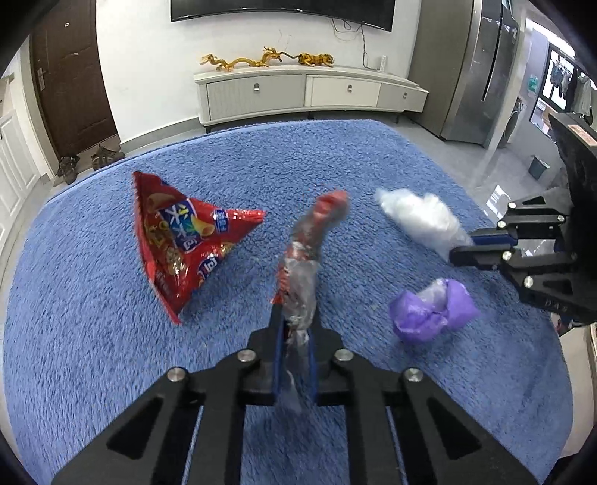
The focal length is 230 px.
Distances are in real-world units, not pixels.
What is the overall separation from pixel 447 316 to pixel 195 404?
136 mm

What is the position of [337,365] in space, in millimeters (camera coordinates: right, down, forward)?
(15, 41, 74)

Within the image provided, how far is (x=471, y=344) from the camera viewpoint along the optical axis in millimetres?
126

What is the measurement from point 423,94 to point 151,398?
2260mm

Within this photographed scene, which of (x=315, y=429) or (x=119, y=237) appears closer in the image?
(x=315, y=429)

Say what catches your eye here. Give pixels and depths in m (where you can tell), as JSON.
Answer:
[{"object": "brown door", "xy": [71, 82]}, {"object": "blue rug", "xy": [93, 336]}, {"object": "fridge", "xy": [474, 75]}, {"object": "purple plastic bag", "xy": [433, 312], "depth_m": 0.109}, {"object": "white TV cabinet", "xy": [310, 93], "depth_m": 1.183}, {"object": "red snack bag", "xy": [179, 243], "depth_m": 0.125}]

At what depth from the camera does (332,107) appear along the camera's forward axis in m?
1.312

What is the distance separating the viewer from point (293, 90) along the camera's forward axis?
1.127 metres

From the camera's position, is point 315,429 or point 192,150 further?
point 192,150

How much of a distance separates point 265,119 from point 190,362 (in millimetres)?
1554

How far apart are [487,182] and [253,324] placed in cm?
193.0

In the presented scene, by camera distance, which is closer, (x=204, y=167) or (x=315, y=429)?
(x=315, y=429)

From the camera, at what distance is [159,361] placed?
4.44 inches

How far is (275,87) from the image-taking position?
107.6 centimetres

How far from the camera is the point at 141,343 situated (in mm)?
117

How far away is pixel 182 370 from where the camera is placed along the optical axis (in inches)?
2.64

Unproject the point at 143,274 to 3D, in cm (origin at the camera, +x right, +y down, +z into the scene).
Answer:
(-11.7, 1.7, 14.7)

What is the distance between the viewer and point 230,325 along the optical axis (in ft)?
0.437
